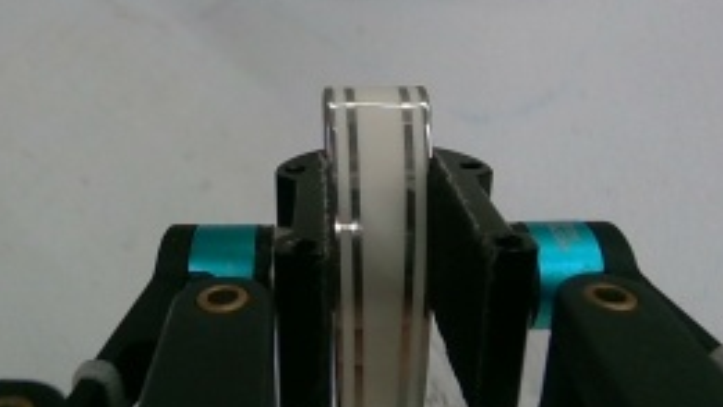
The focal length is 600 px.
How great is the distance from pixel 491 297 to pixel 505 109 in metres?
0.154

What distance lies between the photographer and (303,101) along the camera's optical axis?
0.221 metres

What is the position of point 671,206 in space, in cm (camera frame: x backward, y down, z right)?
(-20.2, 0.1, 10.0)

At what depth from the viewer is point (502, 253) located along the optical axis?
0.075 meters

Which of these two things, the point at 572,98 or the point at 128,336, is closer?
the point at 128,336

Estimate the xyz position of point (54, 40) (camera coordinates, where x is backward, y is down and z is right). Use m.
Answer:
(-0.236, -0.067, -0.127)

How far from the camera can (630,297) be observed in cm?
7.1

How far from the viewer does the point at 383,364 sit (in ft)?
0.319

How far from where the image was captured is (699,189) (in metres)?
0.205

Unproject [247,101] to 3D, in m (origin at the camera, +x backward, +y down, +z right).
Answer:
(-0.221, -0.038, -0.043)

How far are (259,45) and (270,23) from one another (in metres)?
0.012

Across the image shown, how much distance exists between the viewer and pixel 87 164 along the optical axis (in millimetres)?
210

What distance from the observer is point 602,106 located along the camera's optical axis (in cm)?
22.0

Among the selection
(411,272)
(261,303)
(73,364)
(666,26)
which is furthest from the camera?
(666,26)

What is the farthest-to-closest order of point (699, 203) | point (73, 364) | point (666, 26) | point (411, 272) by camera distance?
point (666, 26) → point (699, 203) → point (73, 364) → point (411, 272)

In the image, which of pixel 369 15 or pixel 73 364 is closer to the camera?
pixel 73 364

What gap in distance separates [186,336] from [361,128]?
48 millimetres

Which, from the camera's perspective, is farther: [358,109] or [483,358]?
[358,109]

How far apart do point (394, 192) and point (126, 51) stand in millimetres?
180

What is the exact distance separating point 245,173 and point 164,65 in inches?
2.40

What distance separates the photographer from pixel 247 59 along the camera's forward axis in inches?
9.06

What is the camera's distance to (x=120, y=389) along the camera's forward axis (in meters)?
0.064

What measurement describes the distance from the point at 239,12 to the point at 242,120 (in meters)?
0.054
